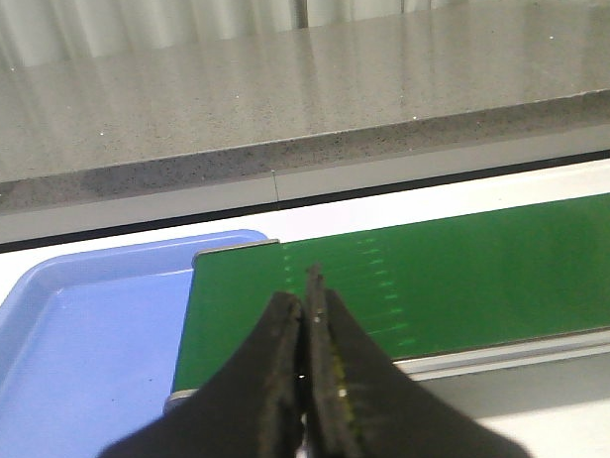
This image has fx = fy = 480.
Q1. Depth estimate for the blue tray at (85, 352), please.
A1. 449 mm or so.

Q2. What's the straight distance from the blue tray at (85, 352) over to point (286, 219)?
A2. They're about 266 mm apart.

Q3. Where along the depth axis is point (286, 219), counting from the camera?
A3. Estimated at 605 mm.

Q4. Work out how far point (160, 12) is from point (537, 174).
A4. About 832 mm, straight-line.

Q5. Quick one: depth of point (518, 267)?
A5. The depth is 375 mm.

